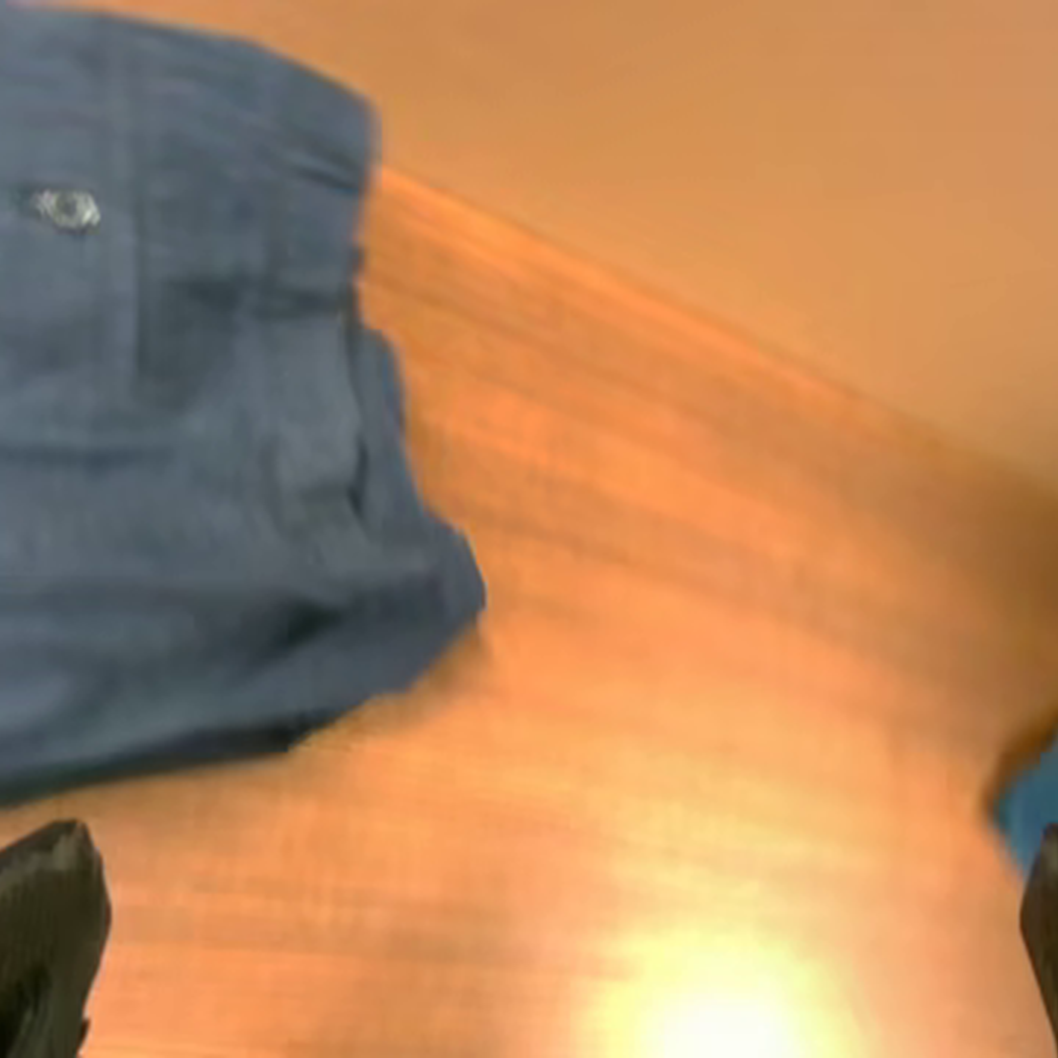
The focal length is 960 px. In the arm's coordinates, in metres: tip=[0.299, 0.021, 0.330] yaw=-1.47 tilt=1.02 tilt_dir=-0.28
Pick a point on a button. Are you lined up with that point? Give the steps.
Button: pixel (63, 207)
Where the gripper would land if lowered vertically: (99, 960)
Offset right in the image: about -0.075 m
Offset up in the image: about 0.220 m
Image right, in the arm's axes = (cos(yaw), sin(yaw)) = (cos(-1.47), sin(-1.47)) = (0.101, -0.995)
Image up, in the arm's axes = (-sin(yaw), cos(yaw)) = (0.995, 0.101)
Move = offset right * image right + offset up * image up = -0.075 * (0.101, -0.995) + 0.220 * (0.995, 0.101) = (0.211, 0.097) m
New position = tip + move = (0.299, 0.021) + (0.211, 0.097) = (0.510, 0.118) m
Distance to move = sqrt(0.211^2 + 0.097^2) = 0.232 m
Lined up (within 0.02 m)? 0.232 >= 0.02, so no
